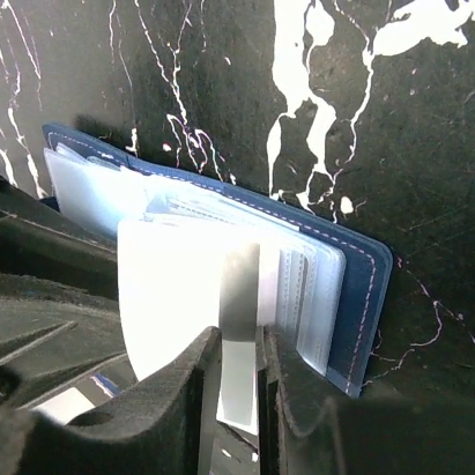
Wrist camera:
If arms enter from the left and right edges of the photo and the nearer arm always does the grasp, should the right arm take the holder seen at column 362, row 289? yes
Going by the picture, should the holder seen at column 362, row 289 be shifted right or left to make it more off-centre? right
